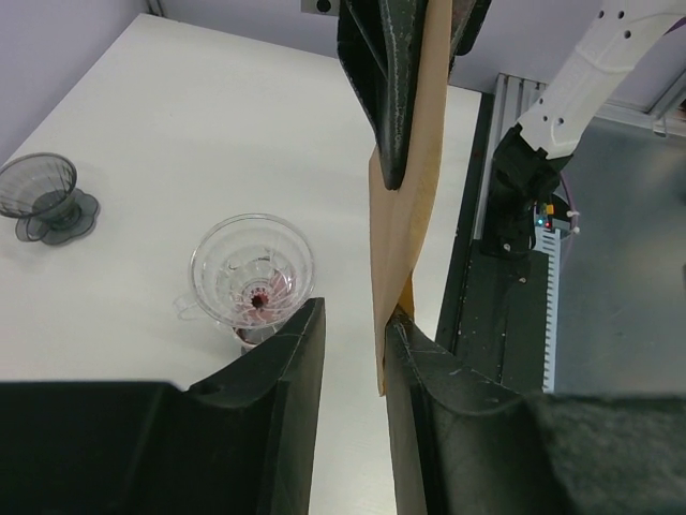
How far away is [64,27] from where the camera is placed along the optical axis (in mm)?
700

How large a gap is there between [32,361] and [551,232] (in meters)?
0.728

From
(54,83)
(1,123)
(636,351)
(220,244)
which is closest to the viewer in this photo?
(220,244)

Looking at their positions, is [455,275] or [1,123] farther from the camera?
[1,123]

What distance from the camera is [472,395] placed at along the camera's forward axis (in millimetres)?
70

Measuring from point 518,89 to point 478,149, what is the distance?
0.179 metres

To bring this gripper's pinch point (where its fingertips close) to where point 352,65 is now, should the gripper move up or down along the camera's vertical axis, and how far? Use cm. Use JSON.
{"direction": "up", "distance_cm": 10.0}

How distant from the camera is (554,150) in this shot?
1.643 feet

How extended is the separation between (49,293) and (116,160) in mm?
233

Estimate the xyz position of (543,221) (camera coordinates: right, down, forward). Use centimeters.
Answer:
(30.1, -5.6, 64.3)

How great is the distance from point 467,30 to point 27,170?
0.614 meters

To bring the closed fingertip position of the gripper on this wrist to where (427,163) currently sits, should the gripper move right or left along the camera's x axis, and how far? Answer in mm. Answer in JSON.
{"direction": "right", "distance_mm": 24}

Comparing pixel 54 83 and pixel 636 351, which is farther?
pixel 54 83

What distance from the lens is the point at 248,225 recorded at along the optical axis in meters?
0.373

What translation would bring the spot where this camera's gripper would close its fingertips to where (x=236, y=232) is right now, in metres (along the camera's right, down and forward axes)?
(-0.101, -0.042, 0.223)

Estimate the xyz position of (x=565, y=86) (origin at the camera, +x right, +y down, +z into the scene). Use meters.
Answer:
(0.241, -0.191, 0.460)

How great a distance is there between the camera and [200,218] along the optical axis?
619mm

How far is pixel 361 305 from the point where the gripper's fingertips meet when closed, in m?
0.421

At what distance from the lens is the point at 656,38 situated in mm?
393

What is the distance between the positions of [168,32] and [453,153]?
23.91 inches

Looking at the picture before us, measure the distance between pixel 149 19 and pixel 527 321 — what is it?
0.898 m

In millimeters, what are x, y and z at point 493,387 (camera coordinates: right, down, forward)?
(26, 23, 75)

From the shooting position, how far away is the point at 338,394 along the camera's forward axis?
1.672 feet

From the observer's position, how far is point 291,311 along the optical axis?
348 millimetres

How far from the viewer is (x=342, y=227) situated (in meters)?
0.624

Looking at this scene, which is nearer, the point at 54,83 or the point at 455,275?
the point at 455,275

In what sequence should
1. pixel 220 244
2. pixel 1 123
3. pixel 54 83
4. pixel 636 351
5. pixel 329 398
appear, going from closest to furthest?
pixel 220 244 → pixel 329 398 → pixel 636 351 → pixel 1 123 → pixel 54 83
